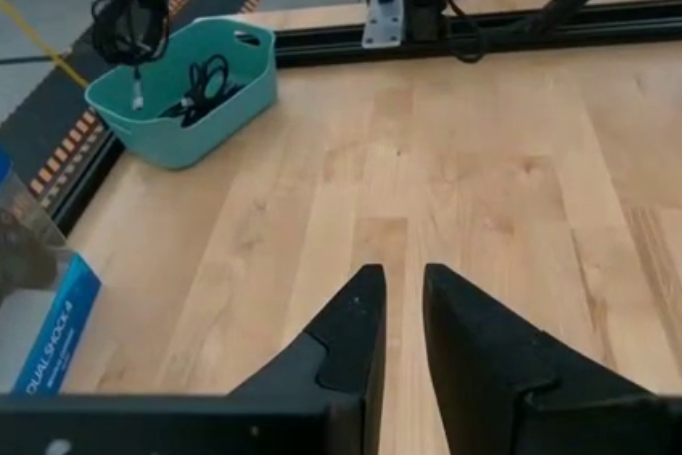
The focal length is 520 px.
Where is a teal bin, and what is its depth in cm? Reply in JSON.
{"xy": [172, 145], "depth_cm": 54.9}
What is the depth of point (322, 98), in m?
0.641
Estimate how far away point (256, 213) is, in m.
0.515
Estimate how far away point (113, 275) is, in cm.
48.2
